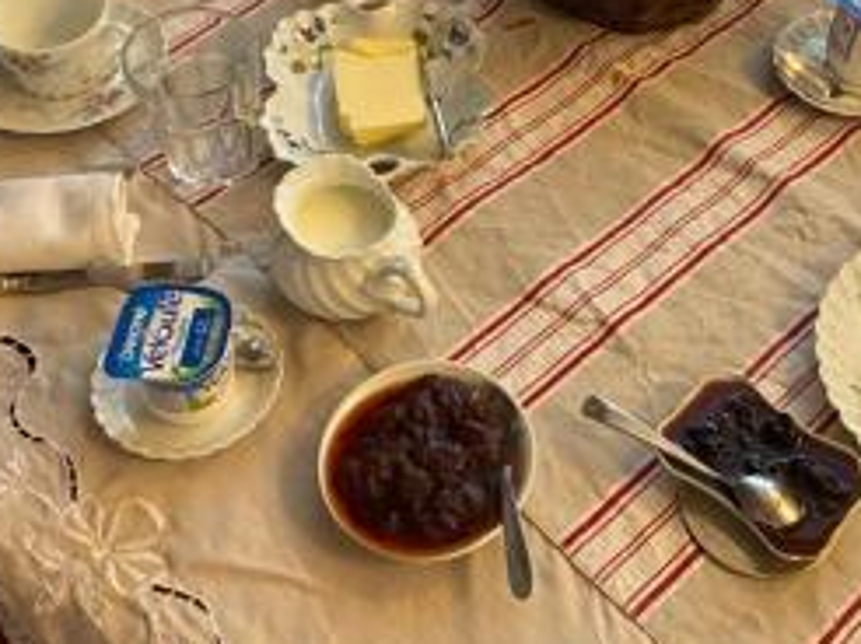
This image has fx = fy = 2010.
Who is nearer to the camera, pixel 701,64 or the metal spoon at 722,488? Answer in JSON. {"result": "metal spoon at 722,488"}
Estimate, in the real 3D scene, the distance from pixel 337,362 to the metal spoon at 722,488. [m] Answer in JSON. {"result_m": 0.26}
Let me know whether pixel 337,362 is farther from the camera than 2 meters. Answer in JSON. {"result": false}
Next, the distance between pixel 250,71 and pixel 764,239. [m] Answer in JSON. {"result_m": 0.38}
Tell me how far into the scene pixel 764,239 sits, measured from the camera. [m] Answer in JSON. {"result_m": 1.34}
